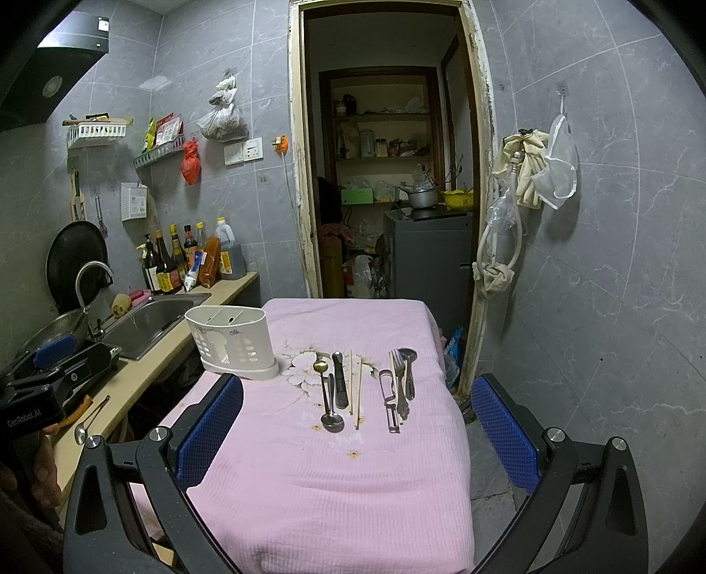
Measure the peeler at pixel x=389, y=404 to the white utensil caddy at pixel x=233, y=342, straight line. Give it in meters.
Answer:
About 0.297 m.
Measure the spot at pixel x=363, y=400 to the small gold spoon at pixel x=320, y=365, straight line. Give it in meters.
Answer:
About 0.127 m.
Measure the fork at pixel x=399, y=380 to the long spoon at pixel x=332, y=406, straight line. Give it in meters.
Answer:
About 0.133 m.
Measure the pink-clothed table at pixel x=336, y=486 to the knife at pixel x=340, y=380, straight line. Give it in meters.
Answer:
About 0.216 m.
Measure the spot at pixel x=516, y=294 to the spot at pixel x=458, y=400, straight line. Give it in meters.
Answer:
About 0.655 m.
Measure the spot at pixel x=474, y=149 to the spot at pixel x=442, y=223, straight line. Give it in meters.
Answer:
About 0.458 m.
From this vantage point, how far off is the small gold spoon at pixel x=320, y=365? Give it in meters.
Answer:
About 0.518 m.
